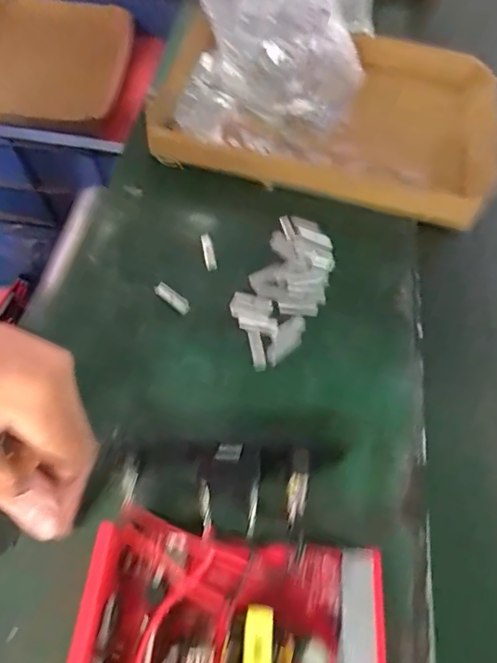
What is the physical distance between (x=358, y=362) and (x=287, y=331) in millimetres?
58

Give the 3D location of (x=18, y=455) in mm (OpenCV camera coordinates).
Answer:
(-111, 59, 209)

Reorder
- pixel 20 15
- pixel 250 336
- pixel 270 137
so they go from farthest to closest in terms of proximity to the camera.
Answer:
pixel 20 15
pixel 270 137
pixel 250 336

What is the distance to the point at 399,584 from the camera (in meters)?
0.260

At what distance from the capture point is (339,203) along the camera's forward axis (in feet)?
1.347

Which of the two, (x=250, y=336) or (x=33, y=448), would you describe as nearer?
(x=33, y=448)

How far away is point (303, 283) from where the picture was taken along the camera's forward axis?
356 millimetres

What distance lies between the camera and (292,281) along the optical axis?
35.6 cm

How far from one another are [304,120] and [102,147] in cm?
30.1

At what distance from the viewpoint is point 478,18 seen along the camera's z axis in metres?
1.024

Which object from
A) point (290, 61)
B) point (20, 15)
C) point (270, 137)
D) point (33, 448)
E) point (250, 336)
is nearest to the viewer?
point (33, 448)

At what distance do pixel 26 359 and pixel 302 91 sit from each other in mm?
346

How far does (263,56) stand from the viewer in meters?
0.383

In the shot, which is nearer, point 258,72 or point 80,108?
point 258,72

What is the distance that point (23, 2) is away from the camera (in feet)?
2.464

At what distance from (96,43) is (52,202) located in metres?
0.298

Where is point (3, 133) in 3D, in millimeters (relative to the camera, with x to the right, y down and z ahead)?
(-339, -274, 602)

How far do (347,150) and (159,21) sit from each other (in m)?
0.488

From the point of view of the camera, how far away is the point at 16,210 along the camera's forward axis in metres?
0.786

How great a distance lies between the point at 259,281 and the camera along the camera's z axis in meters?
0.357

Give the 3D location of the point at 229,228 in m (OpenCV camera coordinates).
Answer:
(-0.018, -0.098, 0.413)

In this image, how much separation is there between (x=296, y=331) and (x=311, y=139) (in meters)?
0.225
